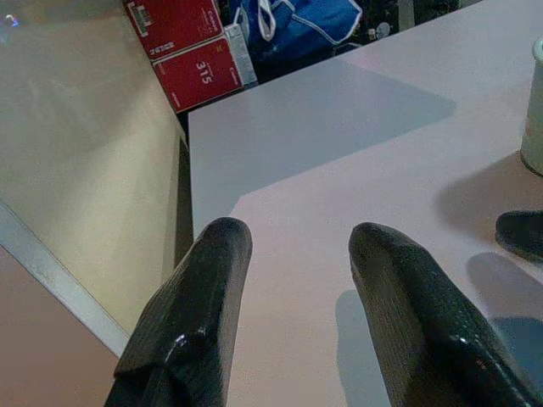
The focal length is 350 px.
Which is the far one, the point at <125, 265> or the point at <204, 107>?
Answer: The point at <204, 107>.
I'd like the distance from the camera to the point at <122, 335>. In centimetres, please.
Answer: 21.6 cm.
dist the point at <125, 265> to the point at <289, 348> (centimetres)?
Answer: 13.8 cm.
